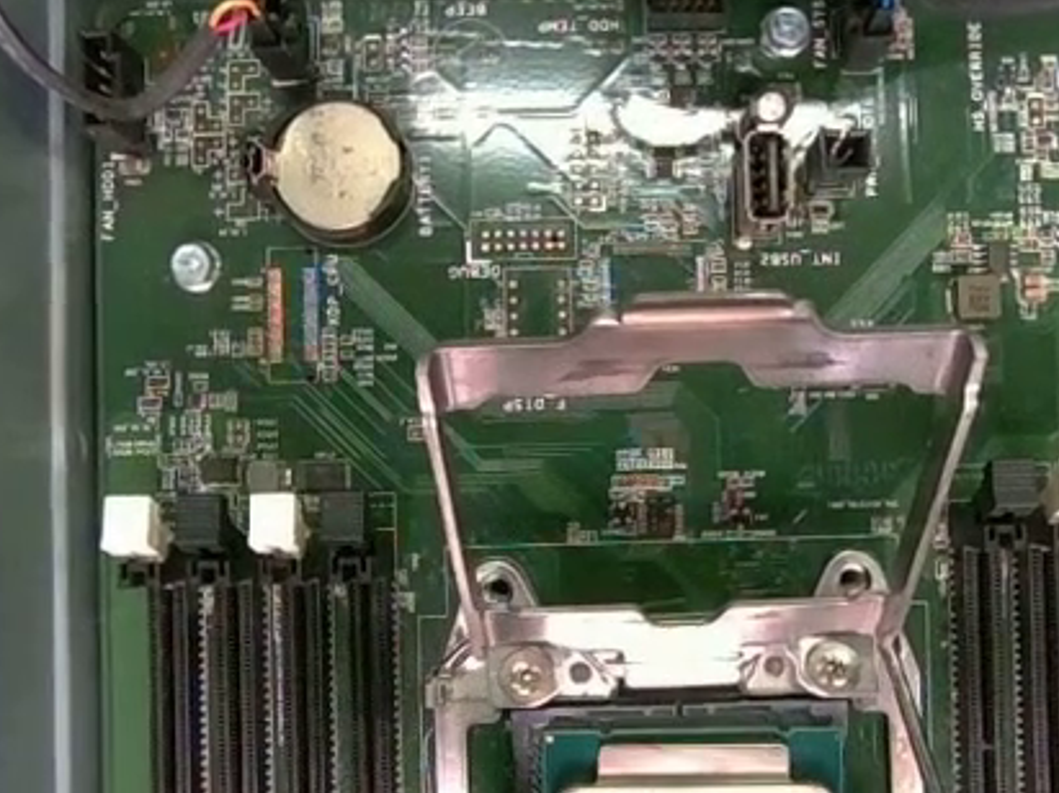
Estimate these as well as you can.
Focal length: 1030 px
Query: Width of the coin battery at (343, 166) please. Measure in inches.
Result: 0.8 in
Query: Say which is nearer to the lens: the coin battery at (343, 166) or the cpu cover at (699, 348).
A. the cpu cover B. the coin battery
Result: A
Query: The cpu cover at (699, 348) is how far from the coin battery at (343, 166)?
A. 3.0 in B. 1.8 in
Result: A
